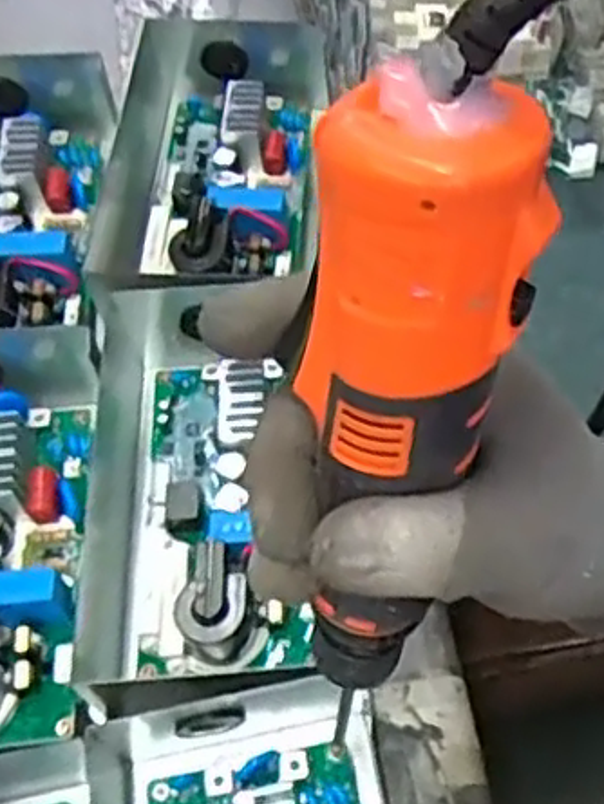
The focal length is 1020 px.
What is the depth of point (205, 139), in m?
0.555
